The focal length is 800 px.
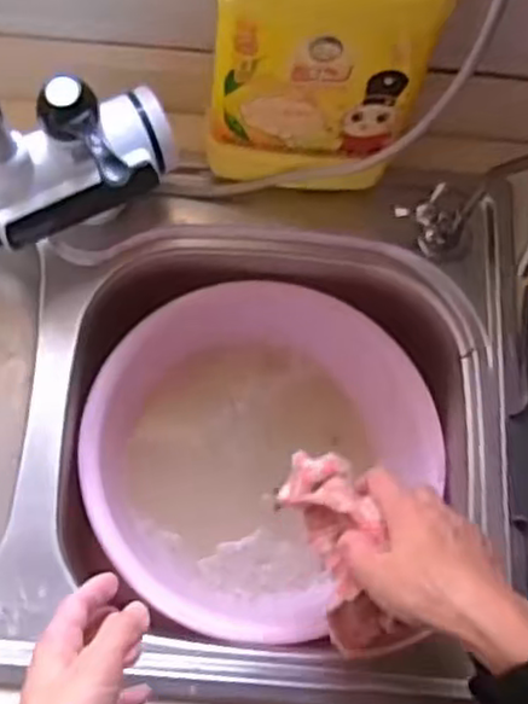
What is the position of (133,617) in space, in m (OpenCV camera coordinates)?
(-0.071, 0.145, 0.427)

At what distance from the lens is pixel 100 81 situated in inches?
26.33

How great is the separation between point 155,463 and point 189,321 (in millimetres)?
153

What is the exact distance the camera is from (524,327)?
0.654m

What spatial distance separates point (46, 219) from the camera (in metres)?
0.568

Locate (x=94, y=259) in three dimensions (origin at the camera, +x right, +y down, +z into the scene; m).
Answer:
(-0.142, -0.078, 0.662)

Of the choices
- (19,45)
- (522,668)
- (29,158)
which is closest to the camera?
(522,668)

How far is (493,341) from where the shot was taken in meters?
0.654

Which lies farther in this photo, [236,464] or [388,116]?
[236,464]

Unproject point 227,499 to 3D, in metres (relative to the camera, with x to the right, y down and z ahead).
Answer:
(-0.033, 0.133, 0.721)

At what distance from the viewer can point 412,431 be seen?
0.710m

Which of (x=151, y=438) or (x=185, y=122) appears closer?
(x=185, y=122)

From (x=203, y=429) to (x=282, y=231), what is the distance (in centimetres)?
19.8

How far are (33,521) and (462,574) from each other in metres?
0.308

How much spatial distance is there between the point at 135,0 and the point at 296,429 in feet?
1.264

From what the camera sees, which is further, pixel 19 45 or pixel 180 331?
pixel 180 331

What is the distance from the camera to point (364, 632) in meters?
0.550

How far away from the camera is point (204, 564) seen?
693 millimetres

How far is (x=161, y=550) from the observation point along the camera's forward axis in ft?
2.231

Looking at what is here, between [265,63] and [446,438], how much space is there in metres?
0.329

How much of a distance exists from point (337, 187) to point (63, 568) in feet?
1.219

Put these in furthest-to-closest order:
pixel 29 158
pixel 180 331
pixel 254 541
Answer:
pixel 180 331
pixel 254 541
pixel 29 158

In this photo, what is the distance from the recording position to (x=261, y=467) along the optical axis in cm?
72.5
